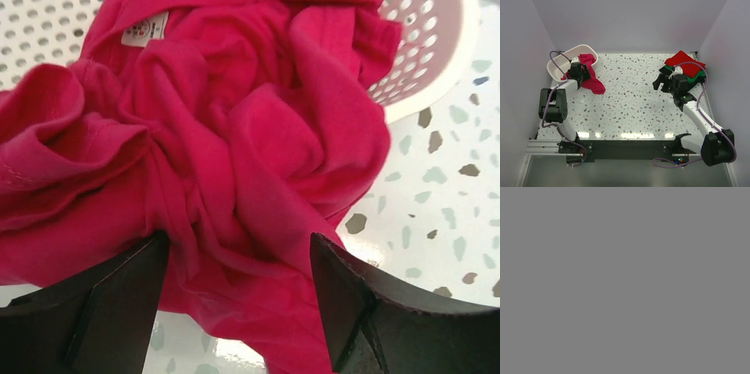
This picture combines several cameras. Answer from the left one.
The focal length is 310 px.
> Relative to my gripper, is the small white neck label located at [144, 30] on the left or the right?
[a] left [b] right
[a] left
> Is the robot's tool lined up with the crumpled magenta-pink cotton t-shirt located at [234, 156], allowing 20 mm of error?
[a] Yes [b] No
[b] No
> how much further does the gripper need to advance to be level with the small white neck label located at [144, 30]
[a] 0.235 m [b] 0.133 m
[b] 0.133 m
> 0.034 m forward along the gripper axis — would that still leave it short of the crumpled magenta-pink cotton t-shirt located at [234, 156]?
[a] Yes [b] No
[b] No
